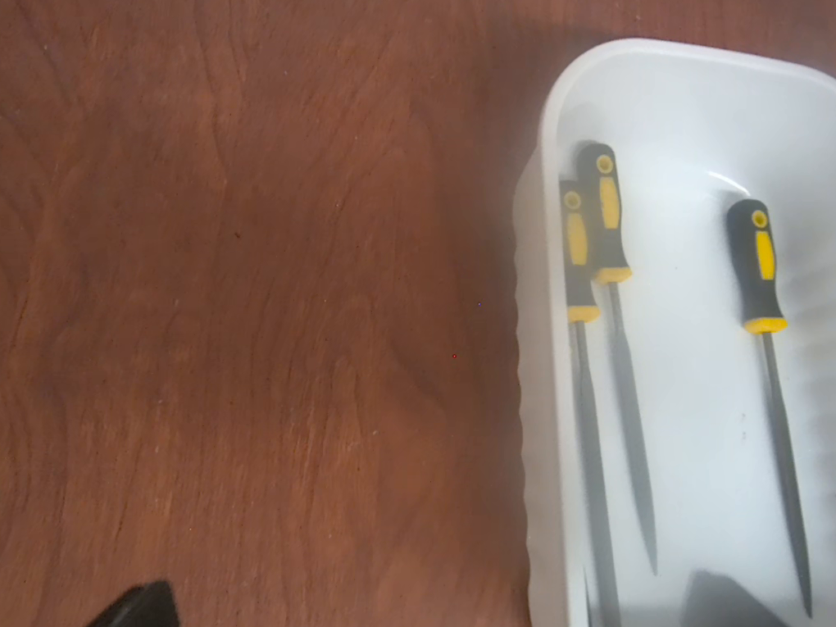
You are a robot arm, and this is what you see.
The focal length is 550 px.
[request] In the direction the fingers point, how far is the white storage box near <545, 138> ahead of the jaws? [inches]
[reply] 5.8 in
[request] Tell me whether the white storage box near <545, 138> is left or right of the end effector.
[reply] right
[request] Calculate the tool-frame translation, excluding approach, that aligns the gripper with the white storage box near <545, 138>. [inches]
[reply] 1.6 in to the right; 1.5 in up
